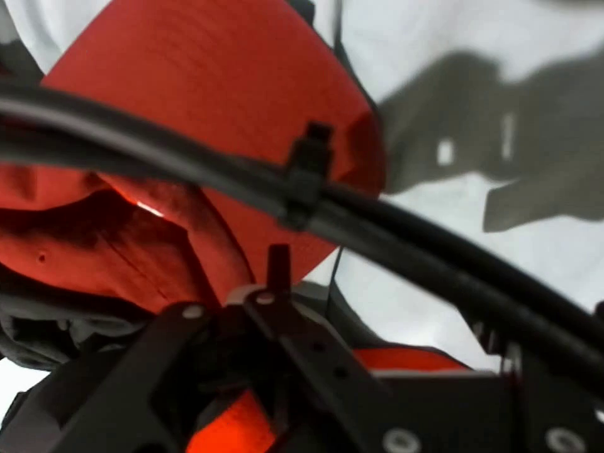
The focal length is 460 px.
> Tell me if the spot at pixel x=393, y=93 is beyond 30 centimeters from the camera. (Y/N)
N
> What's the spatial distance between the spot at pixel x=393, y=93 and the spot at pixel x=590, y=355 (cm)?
It's about 11.7 centimeters.
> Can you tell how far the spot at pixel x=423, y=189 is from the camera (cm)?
19.5 centimeters.
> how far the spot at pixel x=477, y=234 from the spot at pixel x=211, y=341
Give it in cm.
Looks like 13.1 centimeters.
